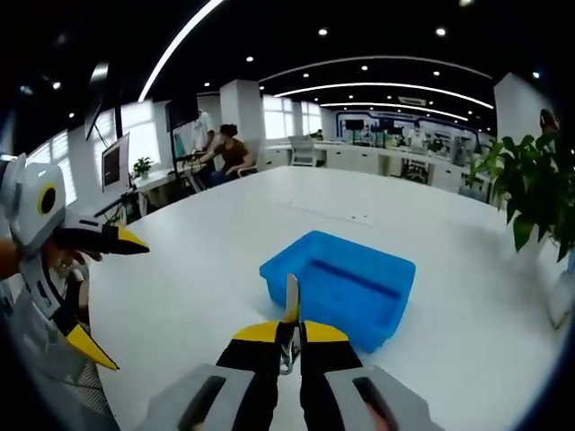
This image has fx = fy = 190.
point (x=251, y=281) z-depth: 0.28 m
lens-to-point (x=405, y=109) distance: 3.74 m
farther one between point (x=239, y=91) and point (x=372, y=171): Point (x=239, y=91)
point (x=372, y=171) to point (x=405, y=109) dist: 3.60 m
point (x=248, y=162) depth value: 2.08 m
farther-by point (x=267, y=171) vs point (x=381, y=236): 0.67 m
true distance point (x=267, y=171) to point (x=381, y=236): 0.81 m
